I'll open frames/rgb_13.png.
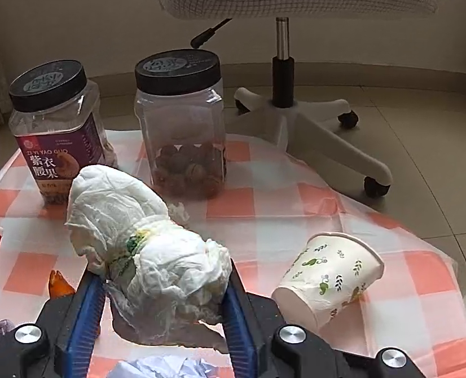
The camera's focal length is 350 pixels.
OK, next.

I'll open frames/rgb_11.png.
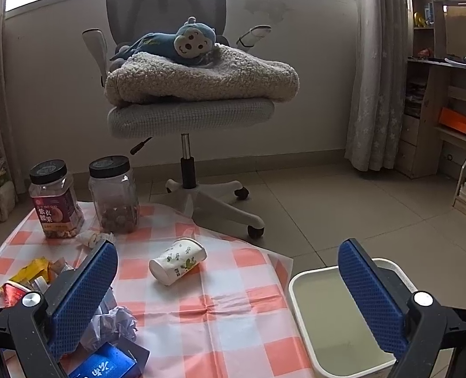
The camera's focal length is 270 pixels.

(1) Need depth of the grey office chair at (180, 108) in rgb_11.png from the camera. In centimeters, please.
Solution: 64.4 centimeters
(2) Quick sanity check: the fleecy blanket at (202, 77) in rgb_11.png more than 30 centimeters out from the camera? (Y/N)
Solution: Y
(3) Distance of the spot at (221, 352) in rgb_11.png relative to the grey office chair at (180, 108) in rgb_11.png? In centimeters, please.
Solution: 54.2 centimeters
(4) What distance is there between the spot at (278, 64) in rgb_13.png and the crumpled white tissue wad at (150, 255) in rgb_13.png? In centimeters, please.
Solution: 71.4 centimeters
